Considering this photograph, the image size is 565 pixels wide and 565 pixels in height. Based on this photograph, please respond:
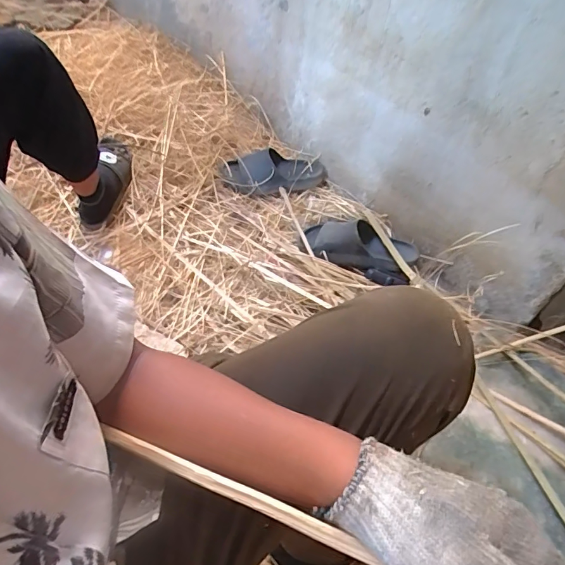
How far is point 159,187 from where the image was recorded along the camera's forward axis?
1048mm

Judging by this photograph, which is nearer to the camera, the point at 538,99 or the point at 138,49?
the point at 538,99

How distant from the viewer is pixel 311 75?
42.44 inches

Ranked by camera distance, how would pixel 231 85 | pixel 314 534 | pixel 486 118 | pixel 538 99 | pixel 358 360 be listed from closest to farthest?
pixel 314 534 < pixel 358 360 < pixel 538 99 < pixel 486 118 < pixel 231 85

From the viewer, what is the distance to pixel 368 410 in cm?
35.4

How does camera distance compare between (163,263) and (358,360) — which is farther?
(163,263)

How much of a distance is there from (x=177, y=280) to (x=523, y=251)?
2.286ft

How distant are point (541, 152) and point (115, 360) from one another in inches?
29.45

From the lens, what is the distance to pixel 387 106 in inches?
36.20

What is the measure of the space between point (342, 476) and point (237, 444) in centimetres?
7.9

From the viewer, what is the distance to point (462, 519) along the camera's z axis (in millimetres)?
222

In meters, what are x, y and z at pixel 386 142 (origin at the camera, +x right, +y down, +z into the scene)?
(0.241, -0.323, 0.980)

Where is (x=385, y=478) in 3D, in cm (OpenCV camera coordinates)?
(5.9, 11.3, 24.4)

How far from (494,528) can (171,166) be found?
1024 millimetres

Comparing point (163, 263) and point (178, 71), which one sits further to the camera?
point (178, 71)

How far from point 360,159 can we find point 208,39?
0.65m

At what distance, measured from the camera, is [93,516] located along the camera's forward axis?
0.25 m

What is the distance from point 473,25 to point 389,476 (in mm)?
785

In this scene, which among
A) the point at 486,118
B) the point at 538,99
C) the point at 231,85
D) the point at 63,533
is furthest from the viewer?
the point at 231,85

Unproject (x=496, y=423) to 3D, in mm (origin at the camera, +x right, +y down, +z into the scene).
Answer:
(342, 226, 677)

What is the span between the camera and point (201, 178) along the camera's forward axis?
1.06 metres

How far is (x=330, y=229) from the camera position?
1.01 metres

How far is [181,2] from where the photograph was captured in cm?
133.4
